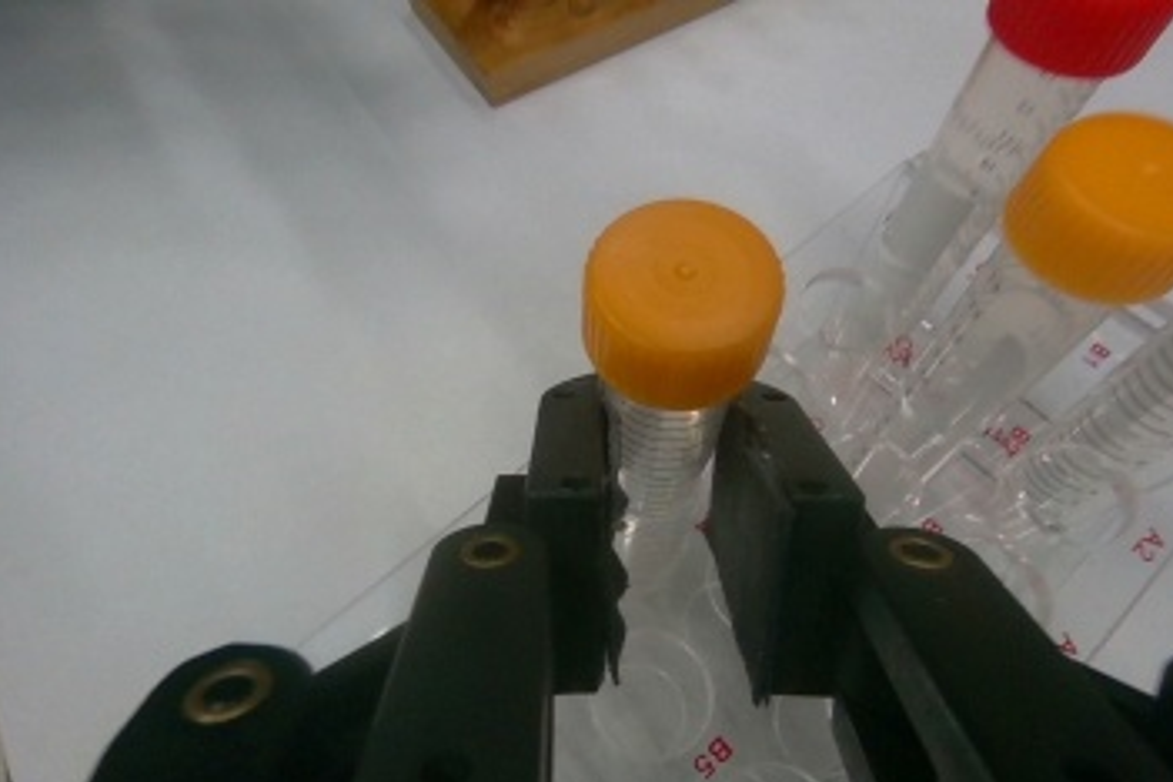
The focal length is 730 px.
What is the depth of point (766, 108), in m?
0.256
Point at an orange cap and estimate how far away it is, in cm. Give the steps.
Pixel: (683, 292)
Opposite edges: (676, 409), (689, 203)
Apparent span = sqrt((689 - 676)^2 + (409 - 203)^2) = 206 px
True span: about 1.8 cm
Distance = focal length * true span / apparent span = 730 * 1.8 / 206 = 6.4 cm
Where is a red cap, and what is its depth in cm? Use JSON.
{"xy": [1081, 38], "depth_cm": 9.0}
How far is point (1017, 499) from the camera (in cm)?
11.9
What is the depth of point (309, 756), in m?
0.057
